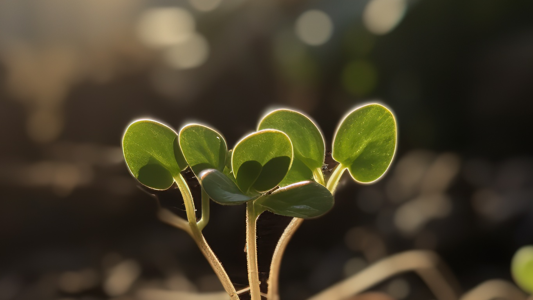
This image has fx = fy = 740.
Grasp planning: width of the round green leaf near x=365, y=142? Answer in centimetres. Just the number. 1.1
